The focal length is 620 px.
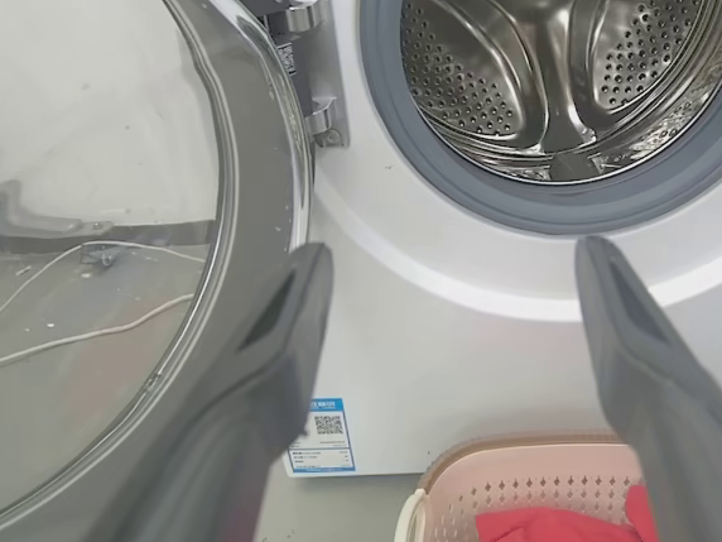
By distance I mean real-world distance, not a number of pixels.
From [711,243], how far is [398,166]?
0.283 metres

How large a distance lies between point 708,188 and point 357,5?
32.4 cm

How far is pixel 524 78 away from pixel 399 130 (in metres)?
0.392

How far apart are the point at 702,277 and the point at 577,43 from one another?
0.421 meters

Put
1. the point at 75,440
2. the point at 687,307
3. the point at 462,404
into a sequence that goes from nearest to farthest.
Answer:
the point at 75,440
the point at 687,307
the point at 462,404

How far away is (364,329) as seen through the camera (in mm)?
588

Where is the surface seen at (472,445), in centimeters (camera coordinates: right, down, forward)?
(9.8, 15.3, 55.2)

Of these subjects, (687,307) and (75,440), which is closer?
(75,440)

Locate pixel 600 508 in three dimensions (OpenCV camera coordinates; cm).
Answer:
(22.2, 22.5, 57.1)

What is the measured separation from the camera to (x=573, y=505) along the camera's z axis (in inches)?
22.64

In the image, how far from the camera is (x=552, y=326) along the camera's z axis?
1.819ft

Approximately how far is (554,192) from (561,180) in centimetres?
1.3

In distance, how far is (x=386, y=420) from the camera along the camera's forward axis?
0.649 m

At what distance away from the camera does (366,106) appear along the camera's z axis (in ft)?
1.613

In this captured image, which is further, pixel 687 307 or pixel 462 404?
pixel 462 404

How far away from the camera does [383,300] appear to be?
0.566 meters

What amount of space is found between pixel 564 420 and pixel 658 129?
0.303 metres

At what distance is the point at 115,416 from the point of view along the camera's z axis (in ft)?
1.219

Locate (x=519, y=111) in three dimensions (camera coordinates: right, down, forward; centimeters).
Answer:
(21.6, -22.1, 82.9)

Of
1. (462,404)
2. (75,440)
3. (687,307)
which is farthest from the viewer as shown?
(462,404)

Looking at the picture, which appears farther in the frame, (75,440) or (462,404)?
(462,404)

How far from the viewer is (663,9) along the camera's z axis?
751 mm

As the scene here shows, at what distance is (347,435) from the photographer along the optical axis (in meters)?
0.667
